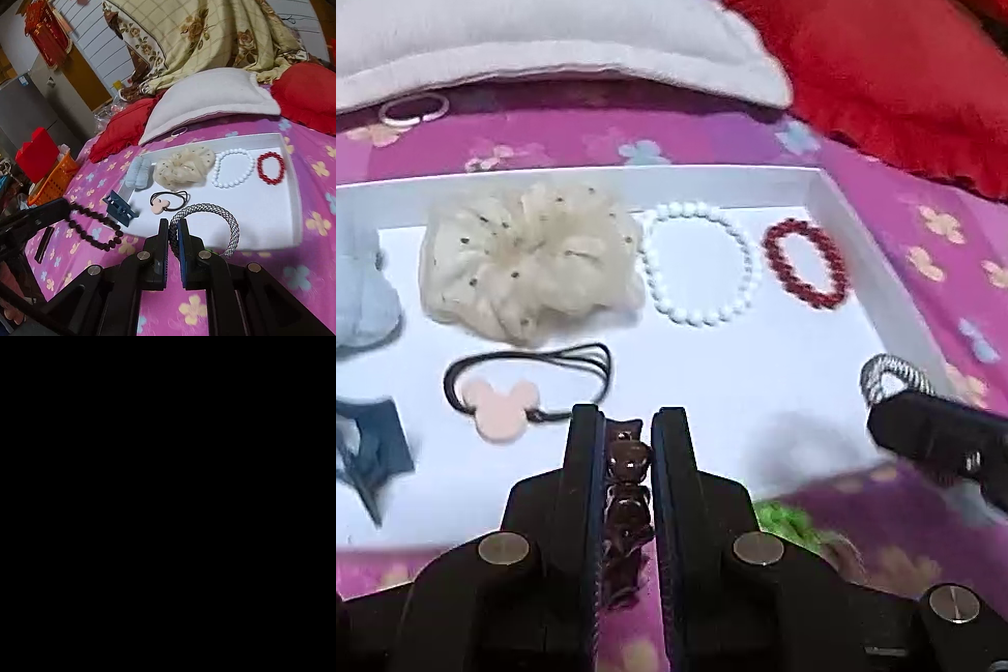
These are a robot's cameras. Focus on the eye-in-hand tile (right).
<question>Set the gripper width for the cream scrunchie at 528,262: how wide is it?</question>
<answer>roughly 11.8 cm</answer>
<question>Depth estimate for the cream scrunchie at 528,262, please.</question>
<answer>roughly 30.9 cm</answer>
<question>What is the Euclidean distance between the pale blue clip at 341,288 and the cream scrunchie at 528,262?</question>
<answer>roughly 9.1 cm</answer>
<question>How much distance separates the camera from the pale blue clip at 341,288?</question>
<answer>roughly 27.4 cm</answer>
